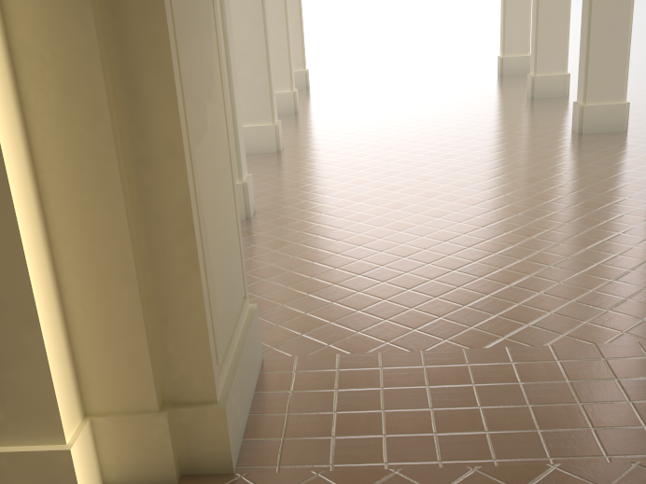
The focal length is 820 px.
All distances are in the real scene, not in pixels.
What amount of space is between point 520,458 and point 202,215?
7.11ft

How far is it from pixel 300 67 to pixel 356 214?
38.2ft

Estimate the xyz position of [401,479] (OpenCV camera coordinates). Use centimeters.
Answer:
(42, 127, 427)

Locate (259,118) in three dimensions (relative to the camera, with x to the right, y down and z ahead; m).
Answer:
(-0.98, -1.90, 12.98)

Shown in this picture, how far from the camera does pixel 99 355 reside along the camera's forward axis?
4.20 metres

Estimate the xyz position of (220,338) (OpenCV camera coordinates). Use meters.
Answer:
(-0.58, 0.54, 4.57)

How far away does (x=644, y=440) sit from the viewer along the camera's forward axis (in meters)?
4.49

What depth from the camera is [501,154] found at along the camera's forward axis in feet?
38.8

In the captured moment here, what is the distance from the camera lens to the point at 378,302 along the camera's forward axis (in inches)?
265

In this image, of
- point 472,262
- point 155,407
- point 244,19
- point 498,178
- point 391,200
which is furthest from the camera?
point 244,19

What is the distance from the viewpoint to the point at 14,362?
3.89 metres

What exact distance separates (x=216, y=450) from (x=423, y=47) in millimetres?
26077

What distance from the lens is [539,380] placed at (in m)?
5.26

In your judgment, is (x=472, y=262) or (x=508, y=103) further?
(x=508, y=103)

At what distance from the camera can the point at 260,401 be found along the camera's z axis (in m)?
5.22

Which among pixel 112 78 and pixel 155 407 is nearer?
pixel 112 78

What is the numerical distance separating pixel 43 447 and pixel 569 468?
2.74 m

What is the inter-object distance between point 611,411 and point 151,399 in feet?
8.85

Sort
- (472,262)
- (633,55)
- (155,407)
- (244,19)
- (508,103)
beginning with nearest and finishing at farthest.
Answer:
(155,407) < (472,262) < (244,19) < (508,103) < (633,55)

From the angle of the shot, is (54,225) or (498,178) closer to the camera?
(54,225)

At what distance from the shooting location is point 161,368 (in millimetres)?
4315

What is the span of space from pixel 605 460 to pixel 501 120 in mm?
10666

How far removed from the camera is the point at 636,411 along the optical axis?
4799 millimetres
